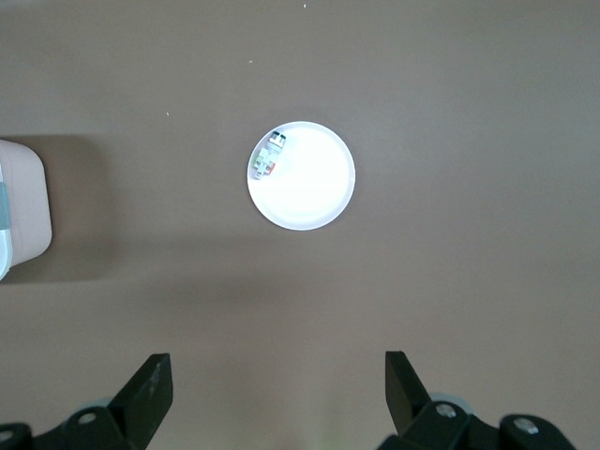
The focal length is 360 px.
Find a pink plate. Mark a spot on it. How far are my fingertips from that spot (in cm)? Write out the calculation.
Where the fingertips would meet: at (278, 358), depth ≈ 16.4 cm
Pink plate: at (319, 187), depth ≈ 63.6 cm
Ahead = object depth - fingertip depth = 63.6 - 16.4 = 47.2 cm
Right of the fingertips ≈ 4.0 cm
Down from the fingertips ≈ -12.7 cm
Distance = √(ahead² + right² + down²) = √(47.2² + 4.0² + (-12.7)²) = 49.0 cm
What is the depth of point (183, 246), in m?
0.65
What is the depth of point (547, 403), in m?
0.70
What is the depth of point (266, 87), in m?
0.62
